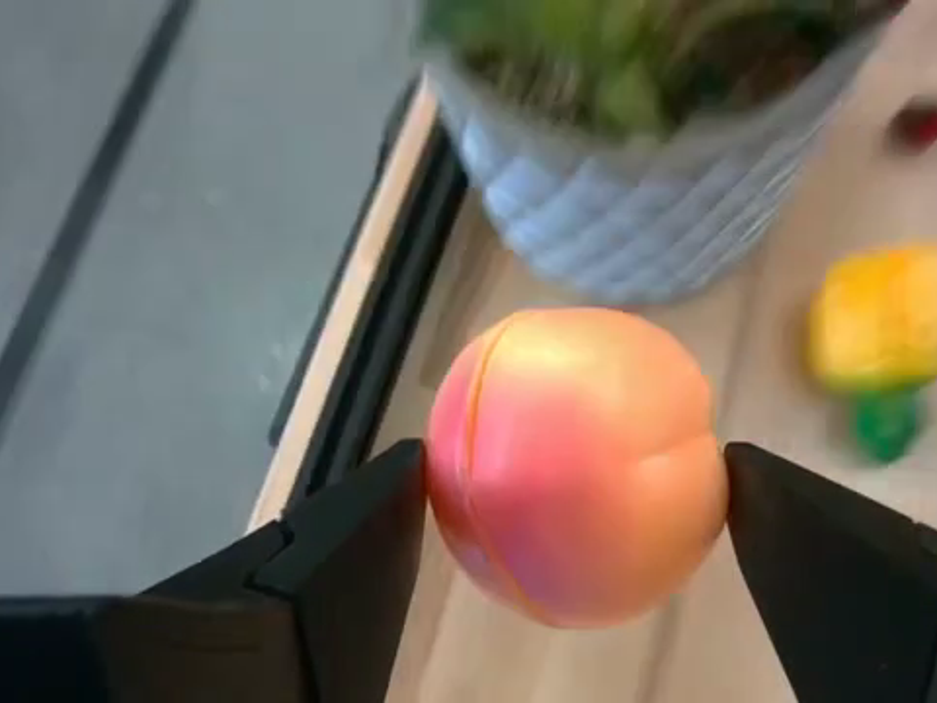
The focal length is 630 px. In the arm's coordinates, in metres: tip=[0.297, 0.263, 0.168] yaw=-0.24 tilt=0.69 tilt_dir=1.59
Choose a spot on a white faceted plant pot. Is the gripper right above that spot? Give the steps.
White faceted plant pot: pixel (627, 217)
Spot straight below the gripper: (577, 467)
Offset right in the image ≈ 0.010 m
Offset up in the image ≈ 0.078 m
Image right, in the arm's axes = (cos(yaw), sin(yaw)) = (cos(-0.24), sin(-0.24)) = (0.971, -0.238)
Image up, in the arm's axes = (-sin(yaw), cos(yaw)) = (0.238, 0.971)
Move = offset right · image right + offset up · image up = 0.010 · (0.971, -0.238) + 0.078 · (0.238, 0.971) = (0.028, 0.073) m
New position = tip + move = (0.297, 0.263) + (0.028, 0.073) = (0.325, 0.336) m
Length of the move = √(0.028² + 0.073²) = 0.078 m
Lined up (within 0.02 m)? 0.078 ≥ 0.02, so no
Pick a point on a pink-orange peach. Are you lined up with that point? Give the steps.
Pink-orange peach: pixel (576, 477)
Spot straight below the gripper: (577, 467)
Offset right in the image ≈ 0.002 m
Offset up in the image ≈ -0.005 m
Image right, in the arm's axes = (cos(yaw), sin(yaw)) = (cos(-0.24), sin(-0.24)) = (0.971, -0.238)
Image up, in the arm's axes = (-sin(yaw), cos(yaw)) = (0.238, 0.971)
Move = offset right · image right + offset up · image up = 0.002 · (0.971, -0.238) + (-0.005) · (0.238, 0.971) = (0.001, -0.005) m
New position = tip + move = (0.297, 0.263) + (0.001, -0.005) = (0.298, 0.258) m
Length of the move = √(0.001² + (-0.005)²) = 0.005 m
Lined up (within 0.02 m)? 0.005 < 0.02, so yes
